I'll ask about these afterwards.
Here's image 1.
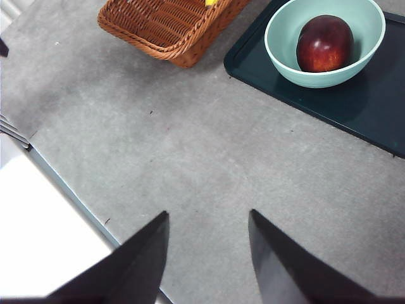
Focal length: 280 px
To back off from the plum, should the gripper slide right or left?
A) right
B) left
B) left
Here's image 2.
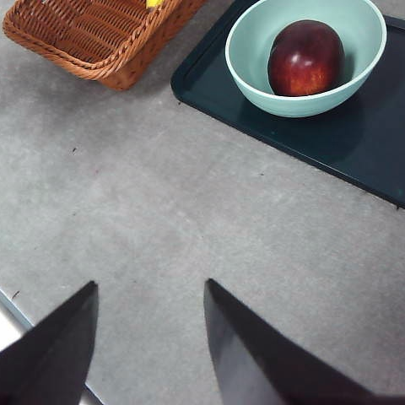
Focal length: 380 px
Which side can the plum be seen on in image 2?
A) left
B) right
B) right
